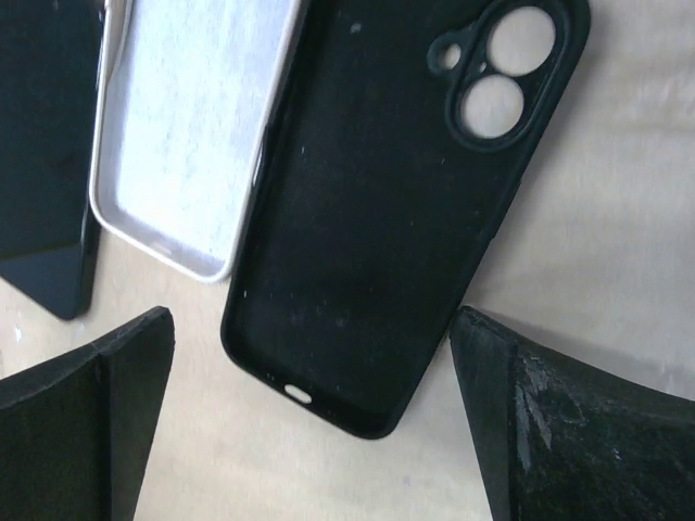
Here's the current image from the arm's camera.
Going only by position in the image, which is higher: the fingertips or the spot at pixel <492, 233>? The spot at pixel <492, 233>
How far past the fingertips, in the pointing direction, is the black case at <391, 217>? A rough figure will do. 1 inch
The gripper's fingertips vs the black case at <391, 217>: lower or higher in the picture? Lower
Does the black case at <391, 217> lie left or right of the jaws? Right
